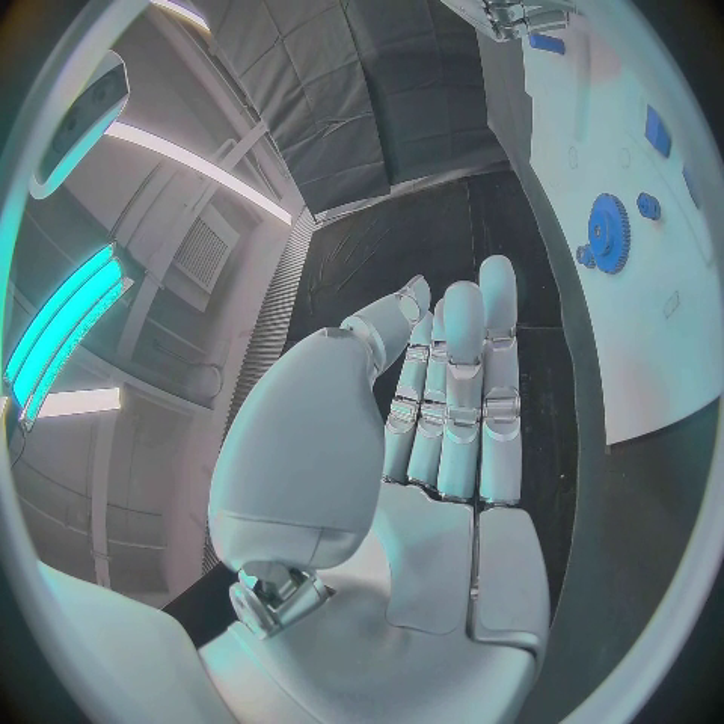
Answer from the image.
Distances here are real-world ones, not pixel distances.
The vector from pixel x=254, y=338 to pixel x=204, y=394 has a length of 64.9 cm.
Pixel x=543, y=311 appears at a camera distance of 55.0 cm.
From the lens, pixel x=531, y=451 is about 47.8 cm away.
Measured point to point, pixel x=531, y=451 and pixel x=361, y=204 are 134.2 cm apart.
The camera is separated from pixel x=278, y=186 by 205.4 cm.
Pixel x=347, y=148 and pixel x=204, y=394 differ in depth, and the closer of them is pixel x=347, y=148.
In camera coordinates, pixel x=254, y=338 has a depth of 126.6 cm.
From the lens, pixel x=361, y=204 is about 116.5 cm away.
